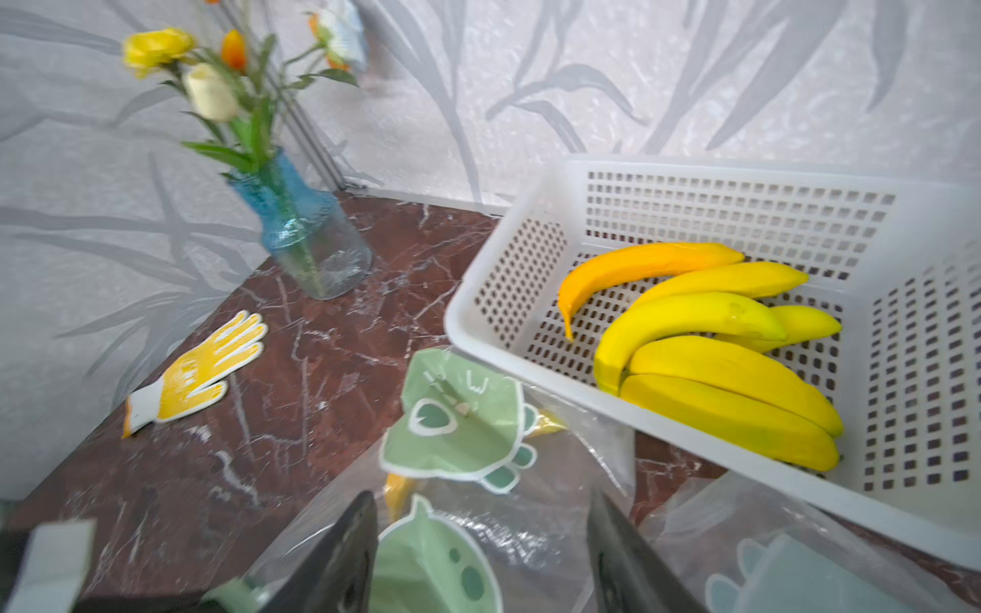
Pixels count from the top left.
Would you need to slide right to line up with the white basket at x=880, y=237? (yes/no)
yes

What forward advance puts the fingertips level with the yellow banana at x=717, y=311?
20.1 centimeters

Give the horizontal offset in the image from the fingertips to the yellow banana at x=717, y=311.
right by 20.1 centimeters

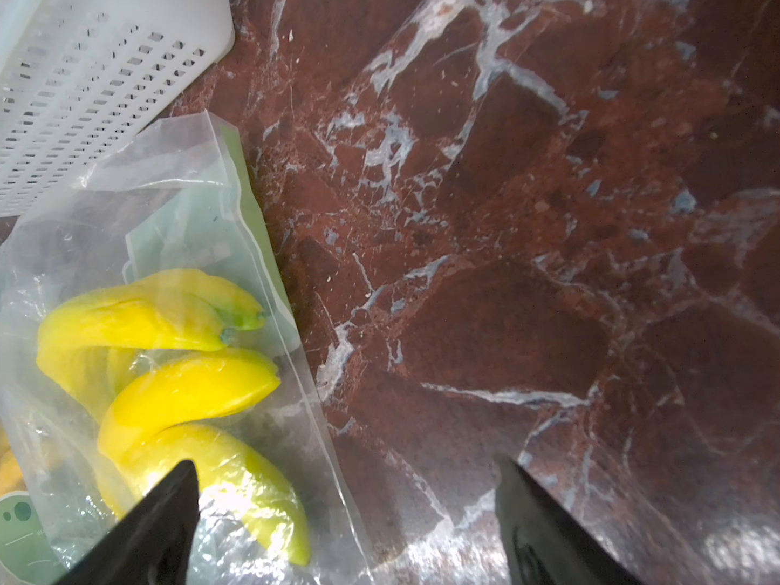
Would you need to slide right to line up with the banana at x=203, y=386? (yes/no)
no

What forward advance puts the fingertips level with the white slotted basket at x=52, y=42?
12.5 centimeters

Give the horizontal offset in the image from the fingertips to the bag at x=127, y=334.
left by 10.9 centimeters

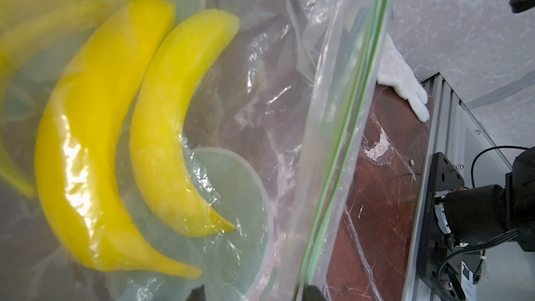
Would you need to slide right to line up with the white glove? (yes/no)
yes

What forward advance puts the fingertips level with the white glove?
31.4 centimeters

